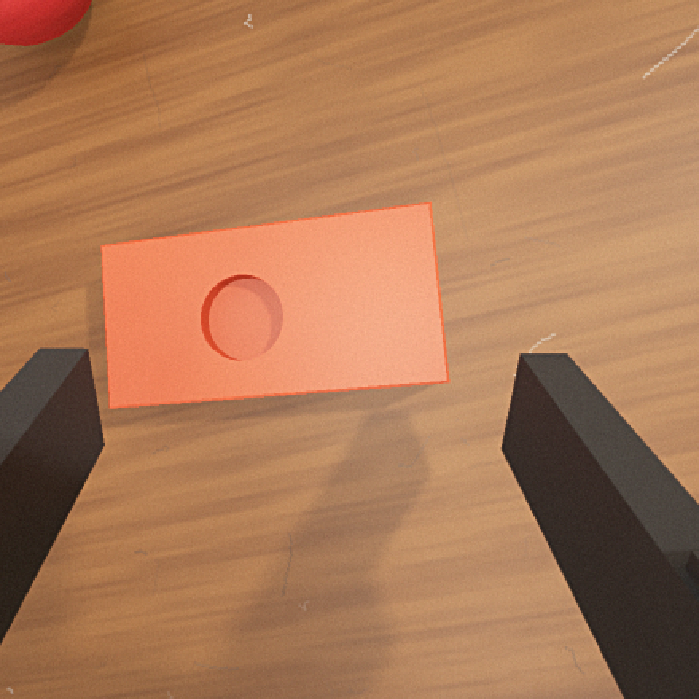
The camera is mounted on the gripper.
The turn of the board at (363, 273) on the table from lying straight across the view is 5°.
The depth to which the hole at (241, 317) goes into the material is 0.5 cm.
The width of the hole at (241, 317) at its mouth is 1.7 cm.
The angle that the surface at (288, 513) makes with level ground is 0°.
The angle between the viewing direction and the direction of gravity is 7°.
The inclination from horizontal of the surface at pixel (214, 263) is 0°.
